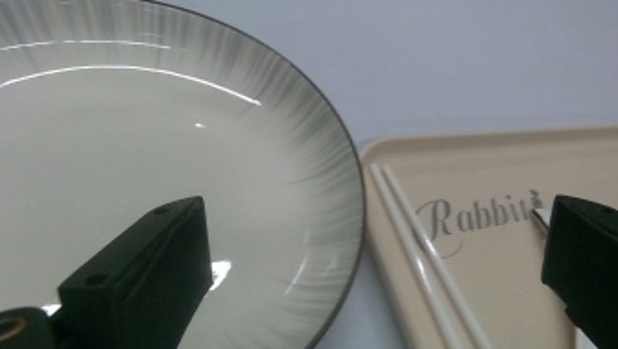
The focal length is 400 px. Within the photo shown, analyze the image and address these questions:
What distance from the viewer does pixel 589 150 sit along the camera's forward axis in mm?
282

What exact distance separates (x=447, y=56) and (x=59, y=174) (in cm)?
26.1

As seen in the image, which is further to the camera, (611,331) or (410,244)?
(410,244)

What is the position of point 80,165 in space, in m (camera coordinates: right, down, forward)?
(-0.095, -0.004, 0.174)

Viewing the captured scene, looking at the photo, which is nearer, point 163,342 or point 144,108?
point 163,342

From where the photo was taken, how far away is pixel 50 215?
16.0 centimetres

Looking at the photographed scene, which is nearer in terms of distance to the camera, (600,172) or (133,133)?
(133,133)

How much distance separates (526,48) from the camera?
13.64 inches

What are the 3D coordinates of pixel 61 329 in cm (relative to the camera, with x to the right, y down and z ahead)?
(-3.5, 2.2, 5.9)

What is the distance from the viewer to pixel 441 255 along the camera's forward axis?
194mm

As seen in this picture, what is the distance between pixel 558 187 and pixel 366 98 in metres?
0.138

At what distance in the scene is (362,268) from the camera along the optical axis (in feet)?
0.588

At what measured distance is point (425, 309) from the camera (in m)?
0.176

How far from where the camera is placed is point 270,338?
0.138m

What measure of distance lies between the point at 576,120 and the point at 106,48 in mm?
327

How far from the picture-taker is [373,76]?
26.2 centimetres

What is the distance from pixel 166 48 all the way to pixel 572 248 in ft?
0.610
